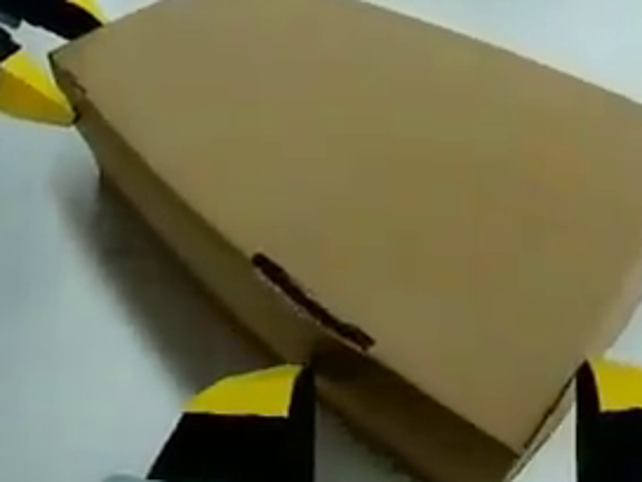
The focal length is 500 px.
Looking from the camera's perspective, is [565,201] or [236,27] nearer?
[565,201]

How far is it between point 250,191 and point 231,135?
0.031 m

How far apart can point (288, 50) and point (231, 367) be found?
140 millimetres

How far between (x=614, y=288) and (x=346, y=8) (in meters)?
0.192

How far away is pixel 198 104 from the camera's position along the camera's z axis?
183mm

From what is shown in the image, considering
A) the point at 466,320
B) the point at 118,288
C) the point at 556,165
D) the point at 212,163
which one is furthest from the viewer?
the point at 118,288

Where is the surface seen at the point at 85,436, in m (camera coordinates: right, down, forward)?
(-0.108, 0.089, 0.191)

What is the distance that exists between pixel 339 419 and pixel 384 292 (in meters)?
0.092

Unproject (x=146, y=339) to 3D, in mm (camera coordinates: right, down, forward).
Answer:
(-84, 49, 225)

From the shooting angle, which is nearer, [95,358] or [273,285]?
[273,285]

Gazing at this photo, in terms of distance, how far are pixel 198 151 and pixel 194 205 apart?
0.027m

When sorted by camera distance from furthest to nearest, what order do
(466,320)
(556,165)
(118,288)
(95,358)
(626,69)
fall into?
(626,69) → (118,288) → (95,358) → (556,165) → (466,320)

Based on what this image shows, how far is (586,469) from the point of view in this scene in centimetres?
7.7

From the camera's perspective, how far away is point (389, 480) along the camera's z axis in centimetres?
17.2

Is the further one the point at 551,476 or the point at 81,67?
the point at 81,67

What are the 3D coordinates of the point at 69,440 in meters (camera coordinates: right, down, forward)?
(-0.117, 0.092, 0.190)

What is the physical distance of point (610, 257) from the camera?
0.113 m

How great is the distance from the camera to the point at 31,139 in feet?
1.153

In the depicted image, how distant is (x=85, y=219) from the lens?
0.932 feet

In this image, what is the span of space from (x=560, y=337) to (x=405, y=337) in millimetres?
35

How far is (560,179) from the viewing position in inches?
5.22

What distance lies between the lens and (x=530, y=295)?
0.358ft

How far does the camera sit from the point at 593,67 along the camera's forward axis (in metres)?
0.361
